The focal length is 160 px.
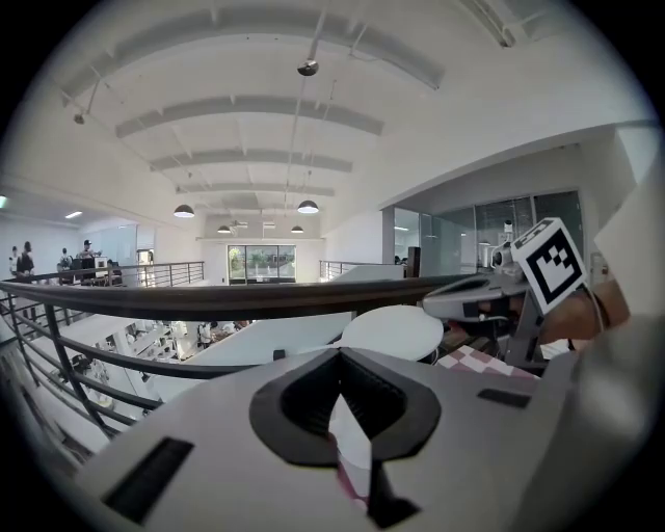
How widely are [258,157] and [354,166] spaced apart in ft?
8.526

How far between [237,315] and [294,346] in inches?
74.23

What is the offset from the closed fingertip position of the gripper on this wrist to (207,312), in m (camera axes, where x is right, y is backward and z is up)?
(-0.299, -0.181, -0.044)

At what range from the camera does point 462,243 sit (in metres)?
3.163

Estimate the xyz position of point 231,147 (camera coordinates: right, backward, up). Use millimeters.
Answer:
(-2529, -2803, 2954)

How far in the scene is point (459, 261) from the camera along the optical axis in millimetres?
3279

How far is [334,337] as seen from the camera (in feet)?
6.876

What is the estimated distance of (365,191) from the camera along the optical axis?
11.714 ft

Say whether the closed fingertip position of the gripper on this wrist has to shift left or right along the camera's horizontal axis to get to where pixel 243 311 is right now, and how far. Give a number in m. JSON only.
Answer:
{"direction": "left", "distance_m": 0.217}

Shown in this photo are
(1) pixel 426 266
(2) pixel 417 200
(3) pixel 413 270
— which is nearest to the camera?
(3) pixel 413 270

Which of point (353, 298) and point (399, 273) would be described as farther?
point (399, 273)

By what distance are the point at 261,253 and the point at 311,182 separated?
3388mm

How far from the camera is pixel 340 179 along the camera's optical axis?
4.596 metres

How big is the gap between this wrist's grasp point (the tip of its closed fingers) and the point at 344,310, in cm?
30.6

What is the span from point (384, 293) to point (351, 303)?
0.108 meters

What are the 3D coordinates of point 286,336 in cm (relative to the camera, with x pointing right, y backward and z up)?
(-64.4, -189.6, -86.9)

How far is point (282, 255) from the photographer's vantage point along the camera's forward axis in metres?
6.307

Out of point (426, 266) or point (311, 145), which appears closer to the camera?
point (311, 145)

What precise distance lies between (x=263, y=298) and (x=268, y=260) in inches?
251.53

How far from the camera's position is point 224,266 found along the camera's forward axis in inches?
222.71

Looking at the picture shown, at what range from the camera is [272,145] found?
3.053m

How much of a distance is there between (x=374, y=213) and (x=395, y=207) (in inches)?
20.02

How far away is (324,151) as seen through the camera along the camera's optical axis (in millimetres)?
3362

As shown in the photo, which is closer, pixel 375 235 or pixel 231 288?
pixel 231 288

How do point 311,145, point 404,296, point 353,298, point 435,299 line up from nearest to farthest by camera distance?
point 435,299 → point 353,298 → point 404,296 → point 311,145

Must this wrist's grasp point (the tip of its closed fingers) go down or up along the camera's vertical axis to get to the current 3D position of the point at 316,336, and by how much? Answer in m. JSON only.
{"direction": "down", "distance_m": 0.856}

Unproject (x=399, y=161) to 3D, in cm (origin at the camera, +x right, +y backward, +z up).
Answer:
(110.4, -231.7, 187.8)
